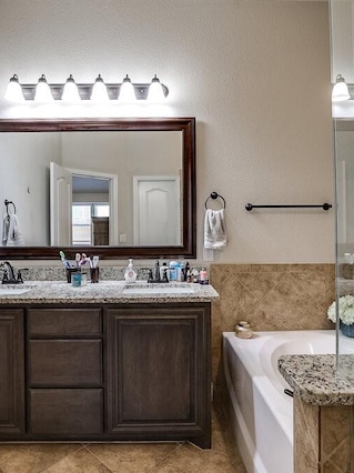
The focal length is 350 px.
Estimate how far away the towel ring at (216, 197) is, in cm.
252.7
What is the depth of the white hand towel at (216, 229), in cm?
244.5
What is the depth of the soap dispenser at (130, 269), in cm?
243.8
